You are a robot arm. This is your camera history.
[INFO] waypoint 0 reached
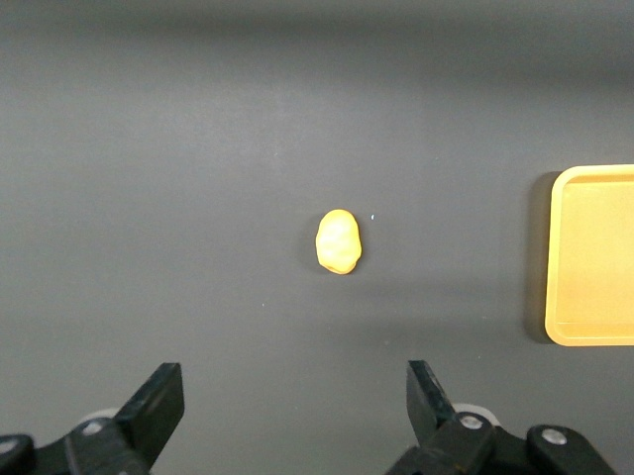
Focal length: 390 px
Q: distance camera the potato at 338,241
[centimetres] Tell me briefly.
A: Maybe 53.6 cm.
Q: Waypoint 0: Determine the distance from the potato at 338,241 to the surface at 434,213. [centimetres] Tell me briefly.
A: Roughly 15.8 cm.
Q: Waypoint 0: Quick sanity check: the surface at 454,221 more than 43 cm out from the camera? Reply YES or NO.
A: YES
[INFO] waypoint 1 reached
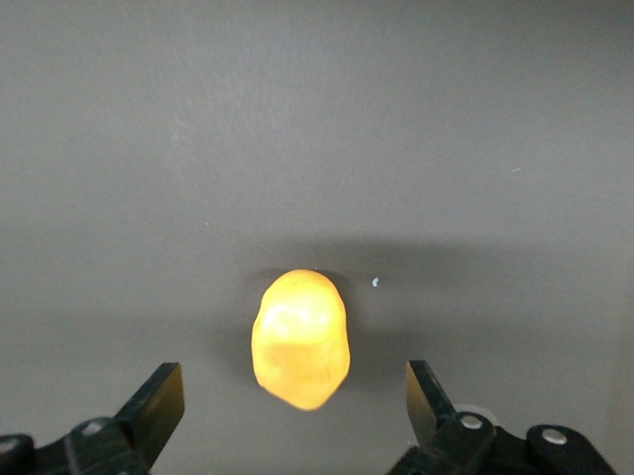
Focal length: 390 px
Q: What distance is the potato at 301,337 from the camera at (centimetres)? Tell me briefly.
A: Looks like 22.9 cm.
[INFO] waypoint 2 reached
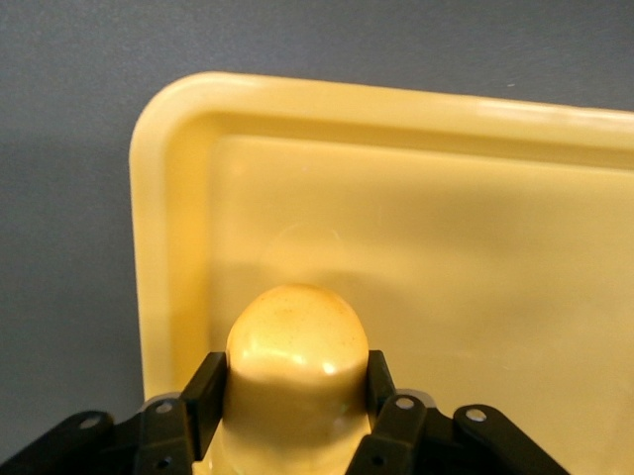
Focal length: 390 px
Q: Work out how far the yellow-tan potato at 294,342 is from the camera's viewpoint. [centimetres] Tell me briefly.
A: About 13.8 cm from the camera.
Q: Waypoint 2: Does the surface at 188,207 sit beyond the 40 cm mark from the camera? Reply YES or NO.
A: NO
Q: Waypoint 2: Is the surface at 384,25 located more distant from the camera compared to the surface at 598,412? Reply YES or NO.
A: NO
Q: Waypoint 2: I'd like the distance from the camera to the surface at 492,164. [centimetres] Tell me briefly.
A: Depth: 18.1 cm.
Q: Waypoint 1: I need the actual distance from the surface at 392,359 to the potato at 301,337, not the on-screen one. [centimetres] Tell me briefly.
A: It's about 9.4 cm.
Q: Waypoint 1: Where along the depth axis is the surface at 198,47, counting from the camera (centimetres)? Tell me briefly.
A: Approximately 25.0 cm.
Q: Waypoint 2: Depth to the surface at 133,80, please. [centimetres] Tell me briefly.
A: Approximately 17.3 cm.
